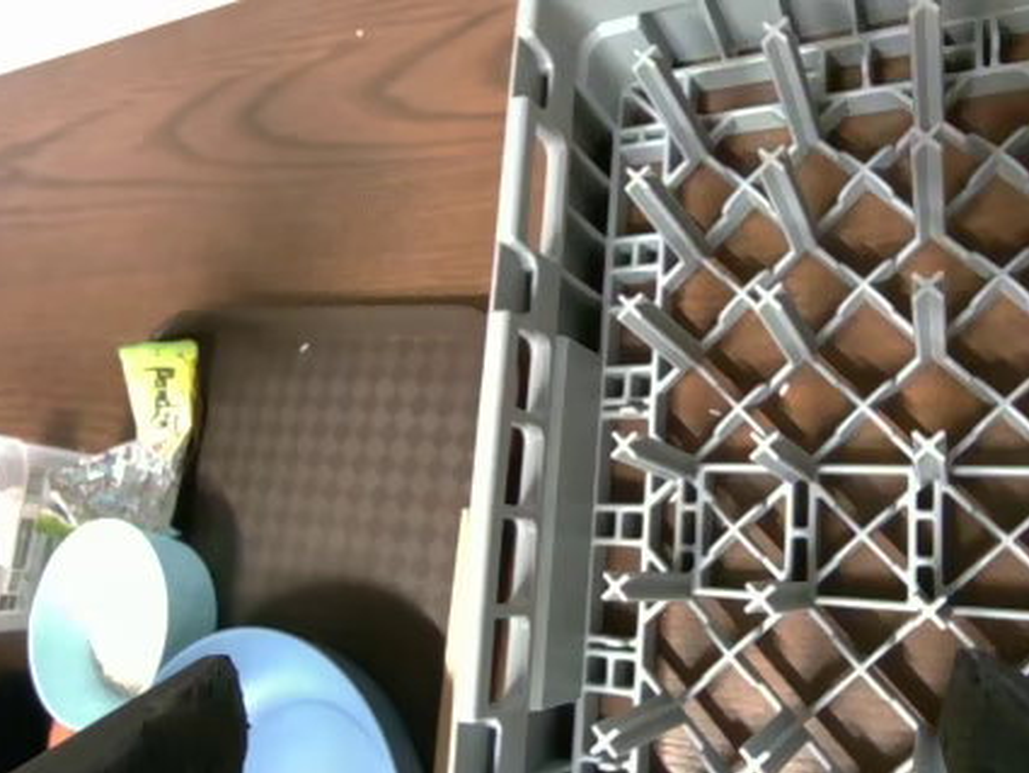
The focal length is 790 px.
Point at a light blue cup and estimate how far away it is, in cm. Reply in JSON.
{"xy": [127, 585], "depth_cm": 48.6}
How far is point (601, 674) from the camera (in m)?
0.366
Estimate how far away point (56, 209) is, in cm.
62.3
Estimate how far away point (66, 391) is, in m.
0.577
